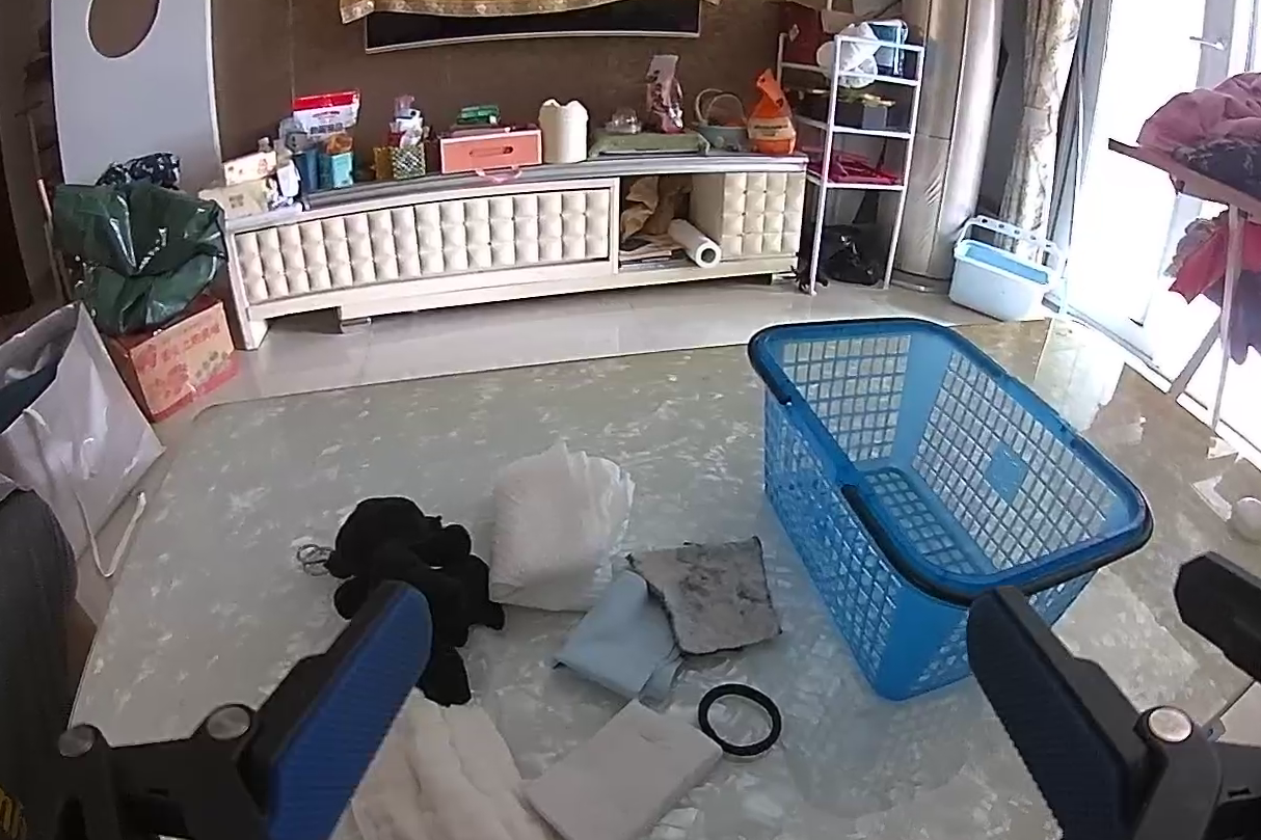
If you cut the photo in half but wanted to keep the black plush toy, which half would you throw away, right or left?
right
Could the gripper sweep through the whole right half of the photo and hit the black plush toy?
no
